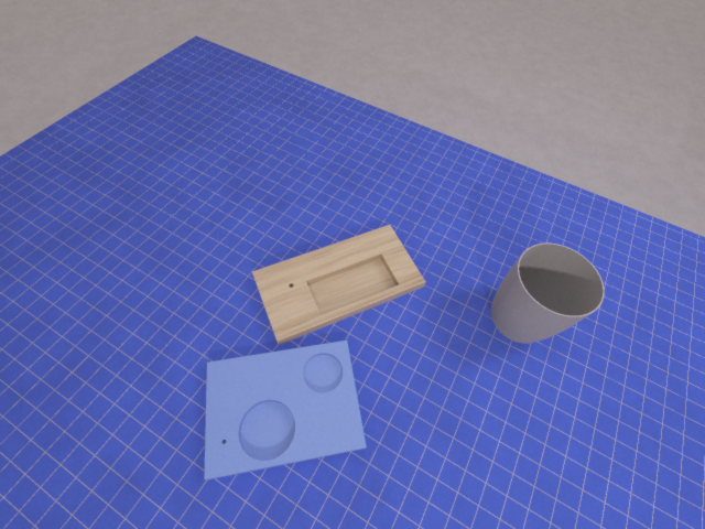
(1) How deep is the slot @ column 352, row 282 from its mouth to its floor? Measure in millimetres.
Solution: 12
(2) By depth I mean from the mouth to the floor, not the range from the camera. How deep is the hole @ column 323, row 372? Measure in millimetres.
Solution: 6
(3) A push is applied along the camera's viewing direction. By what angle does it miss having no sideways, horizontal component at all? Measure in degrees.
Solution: 32
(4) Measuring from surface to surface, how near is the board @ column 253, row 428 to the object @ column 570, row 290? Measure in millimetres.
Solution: 173
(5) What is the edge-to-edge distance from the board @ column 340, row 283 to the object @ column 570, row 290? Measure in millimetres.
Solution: 81
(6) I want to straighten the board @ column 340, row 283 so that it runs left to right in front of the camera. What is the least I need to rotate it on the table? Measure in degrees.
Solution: 24
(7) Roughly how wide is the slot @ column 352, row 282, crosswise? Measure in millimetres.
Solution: 48
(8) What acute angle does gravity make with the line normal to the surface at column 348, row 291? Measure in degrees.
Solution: 0
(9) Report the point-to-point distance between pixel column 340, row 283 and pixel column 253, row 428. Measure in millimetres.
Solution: 184
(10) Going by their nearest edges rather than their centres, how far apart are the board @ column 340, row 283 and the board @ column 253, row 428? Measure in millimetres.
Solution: 10
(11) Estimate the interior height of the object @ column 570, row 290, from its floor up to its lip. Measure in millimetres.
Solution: 92
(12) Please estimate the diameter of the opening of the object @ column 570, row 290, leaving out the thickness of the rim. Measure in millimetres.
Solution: 81
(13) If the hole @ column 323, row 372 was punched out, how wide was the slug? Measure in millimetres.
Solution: 42
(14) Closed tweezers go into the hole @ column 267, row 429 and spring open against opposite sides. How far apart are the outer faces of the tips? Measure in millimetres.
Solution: 54
